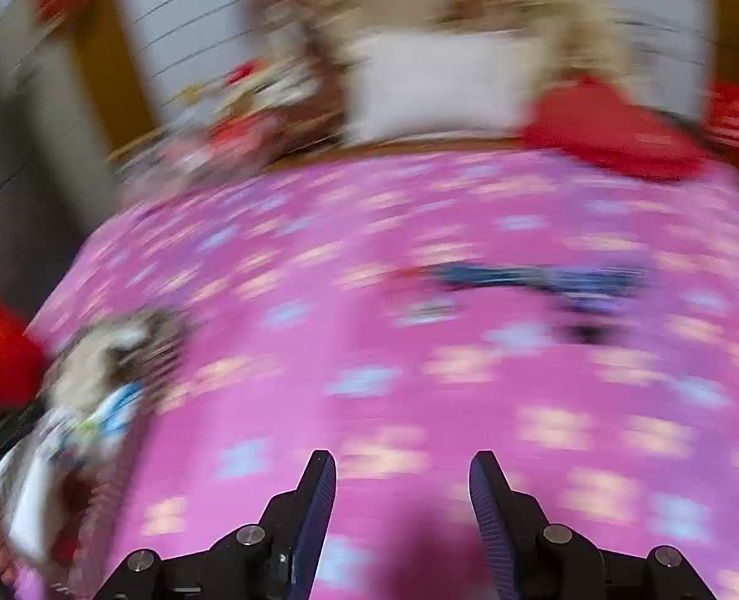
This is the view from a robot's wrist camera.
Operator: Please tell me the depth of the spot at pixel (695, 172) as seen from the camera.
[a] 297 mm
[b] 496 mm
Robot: [b] 496 mm
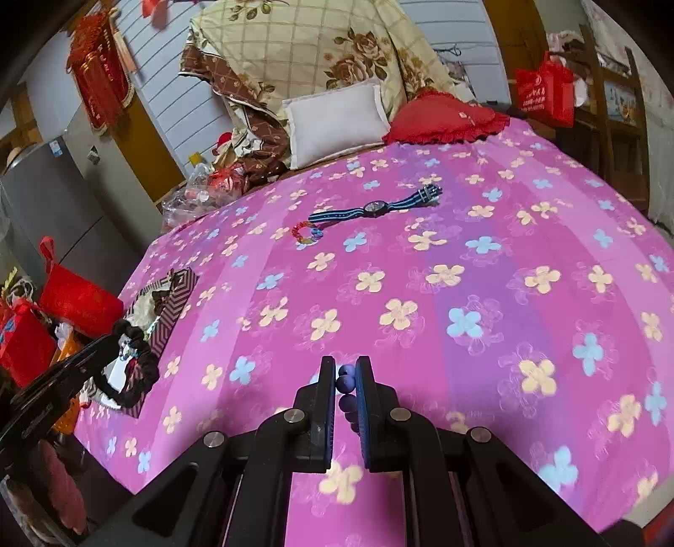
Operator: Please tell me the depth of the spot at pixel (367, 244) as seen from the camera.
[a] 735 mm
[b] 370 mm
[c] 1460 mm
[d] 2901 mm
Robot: [b] 370 mm
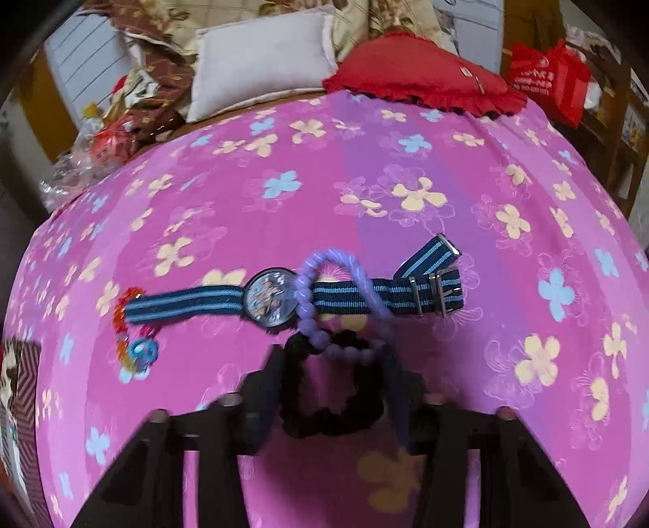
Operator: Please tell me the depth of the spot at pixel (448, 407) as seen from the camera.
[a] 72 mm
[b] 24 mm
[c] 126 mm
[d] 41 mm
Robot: [a] 72 mm
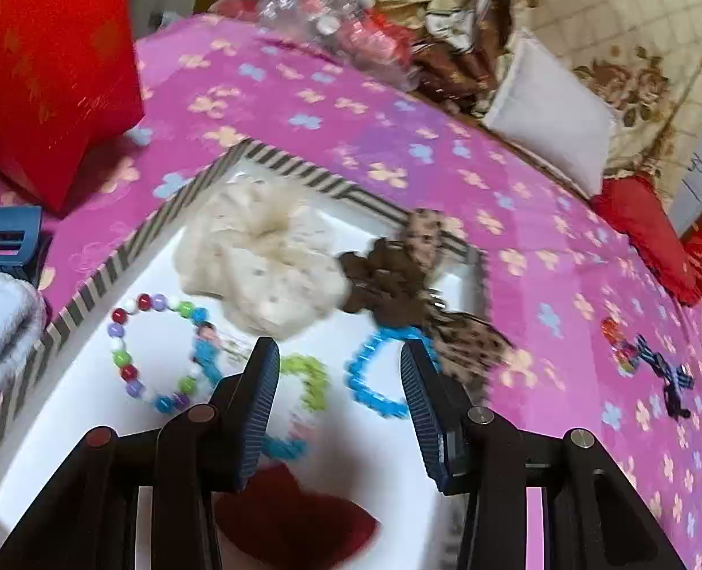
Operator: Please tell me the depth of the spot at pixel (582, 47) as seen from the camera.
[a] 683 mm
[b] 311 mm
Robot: [a] 683 mm
